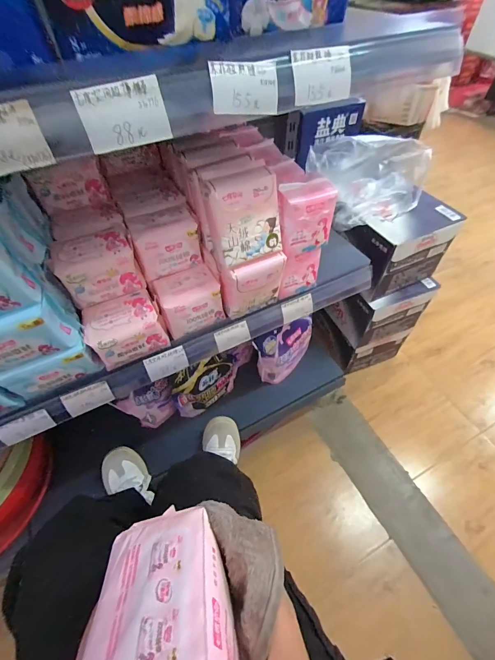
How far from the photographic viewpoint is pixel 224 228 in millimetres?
426

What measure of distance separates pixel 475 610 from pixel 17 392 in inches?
42.43

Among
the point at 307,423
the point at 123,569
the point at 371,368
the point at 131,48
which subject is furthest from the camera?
the point at 371,368

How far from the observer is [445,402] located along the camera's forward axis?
1.04 m

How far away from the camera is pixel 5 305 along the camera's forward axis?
13.29 inches

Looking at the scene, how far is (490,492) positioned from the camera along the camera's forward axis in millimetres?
869

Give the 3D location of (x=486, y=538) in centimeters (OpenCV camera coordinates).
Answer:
(62.2, 54.3, 81.2)

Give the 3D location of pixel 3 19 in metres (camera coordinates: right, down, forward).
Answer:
(-0.179, -0.228, 0.229)

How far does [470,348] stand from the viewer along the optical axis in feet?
3.84

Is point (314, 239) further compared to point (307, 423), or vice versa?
point (307, 423)

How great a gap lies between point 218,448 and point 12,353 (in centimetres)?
50.5

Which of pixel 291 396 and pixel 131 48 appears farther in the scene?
pixel 291 396

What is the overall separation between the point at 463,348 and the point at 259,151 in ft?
3.52

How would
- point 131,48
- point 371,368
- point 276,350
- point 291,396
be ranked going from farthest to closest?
point 371,368 → point 291,396 → point 276,350 → point 131,48

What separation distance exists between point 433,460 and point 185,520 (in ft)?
3.18

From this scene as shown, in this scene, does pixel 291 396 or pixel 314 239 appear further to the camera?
pixel 291 396

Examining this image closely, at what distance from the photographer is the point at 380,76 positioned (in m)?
1.70

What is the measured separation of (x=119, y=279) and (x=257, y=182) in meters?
0.24

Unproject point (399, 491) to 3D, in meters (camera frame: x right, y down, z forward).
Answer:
(0.434, 0.462, 0.893)

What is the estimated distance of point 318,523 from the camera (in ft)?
2.85

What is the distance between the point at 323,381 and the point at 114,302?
656 millimetres

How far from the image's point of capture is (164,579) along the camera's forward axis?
7.10 inches

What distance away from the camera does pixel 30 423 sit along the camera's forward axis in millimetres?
471
